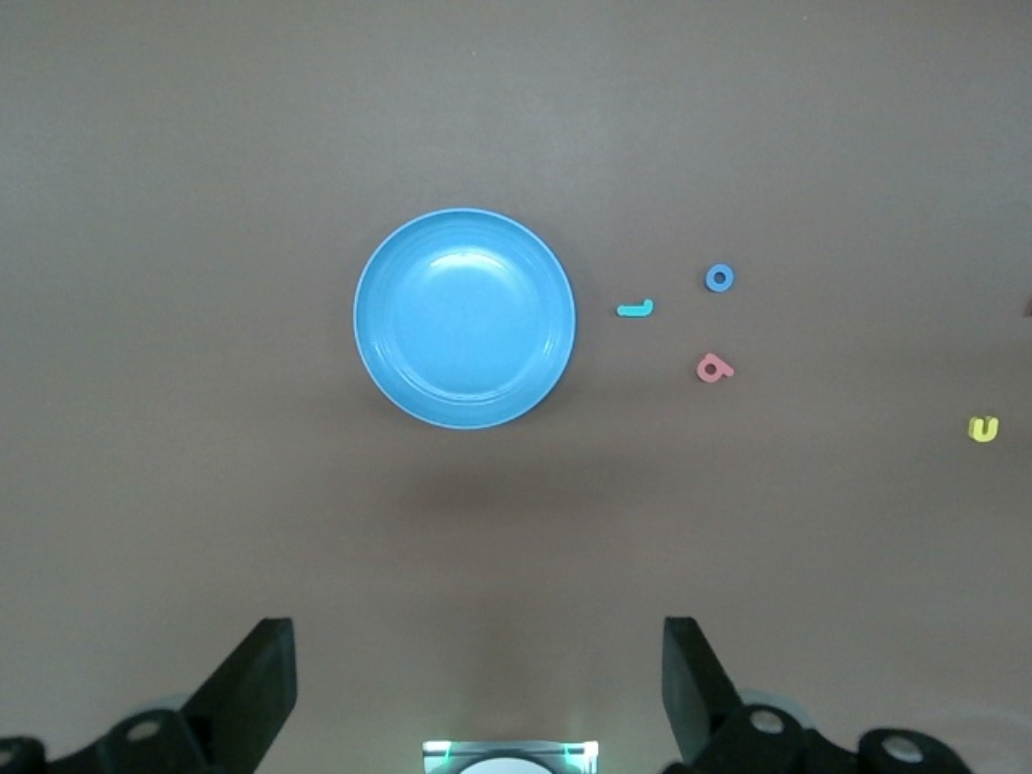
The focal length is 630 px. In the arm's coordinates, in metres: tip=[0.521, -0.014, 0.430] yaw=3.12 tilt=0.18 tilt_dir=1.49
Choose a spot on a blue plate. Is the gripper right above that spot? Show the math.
Blue plate: pixel (463, 297)
Going straight down, the gripper lands at: (513, 339)
Offset right in the image ≈ -0.045 m
Offset up in the image ≈ 0.040 m
Image right, in the arm's axes = (cos(yaw), sin(yaw)) = (cos(3.12), sin(3.12)) = (-1.000, 0.022)
Image up, in the arm's axes = (-sin(yaw), cos(yaw)) = (-0.022, -1.000)
Move = offset right × image right + offset up × image up = -0.045 × (-1.000, 0.022) + 0.040 × (-0.022, -1.000) = (0.044, -0.041) m
New position = tip + move = (0.521, -0.014) + (0.044, -0.041) = (0.565, -0.055) m
Length of the move = √(0.044² + (-0.041)²) = 0.060 m
Lined up (within 0.02 m)? 0.060 ≥ 0.02, so no
